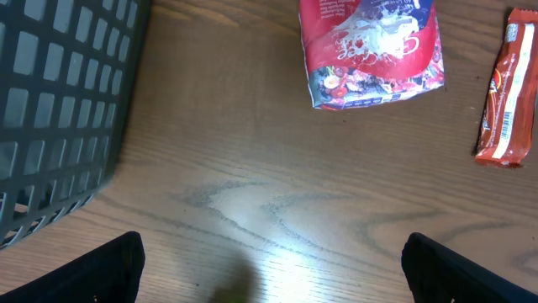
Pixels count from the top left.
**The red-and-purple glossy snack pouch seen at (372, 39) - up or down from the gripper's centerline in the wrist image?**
up

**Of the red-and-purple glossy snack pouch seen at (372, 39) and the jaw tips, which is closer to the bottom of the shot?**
the jaw tips

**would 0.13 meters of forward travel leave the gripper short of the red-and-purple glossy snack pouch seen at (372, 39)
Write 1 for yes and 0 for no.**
1

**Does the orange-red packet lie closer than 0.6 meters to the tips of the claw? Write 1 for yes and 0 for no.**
1

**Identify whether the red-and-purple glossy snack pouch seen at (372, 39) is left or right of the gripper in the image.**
right

